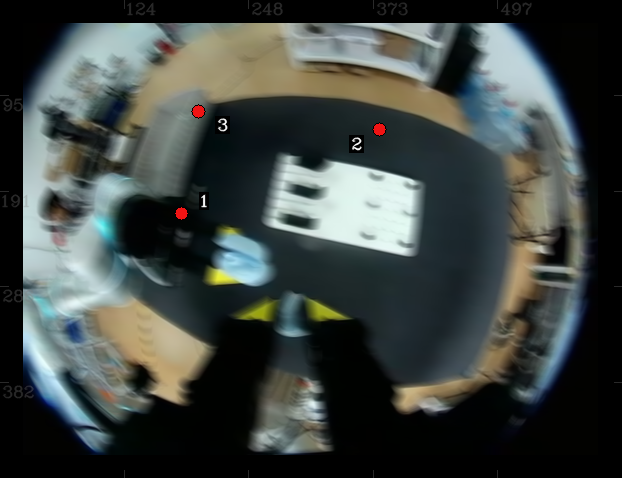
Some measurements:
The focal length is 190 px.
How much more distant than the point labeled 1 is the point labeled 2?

16.4 cm

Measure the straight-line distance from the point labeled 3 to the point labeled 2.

47.6 cm

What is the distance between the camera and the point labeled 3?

39.8 cm

